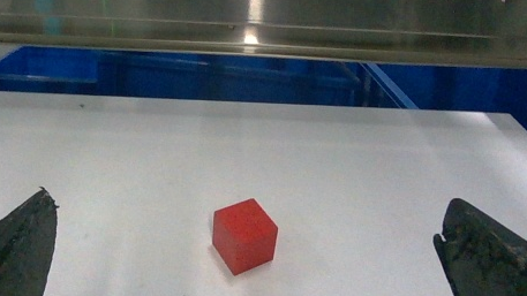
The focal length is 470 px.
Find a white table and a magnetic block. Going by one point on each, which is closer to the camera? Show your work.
White table: at (117, 166), depth ≈ 44.5 cm
Magnetic block: at (243, 235), depth ≈ 32.3 cm
Depths: 32.3 < 44.5
Closer to the camera: magnetic block
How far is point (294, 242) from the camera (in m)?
0.369
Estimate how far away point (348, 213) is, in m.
0.403
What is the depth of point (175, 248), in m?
0.360
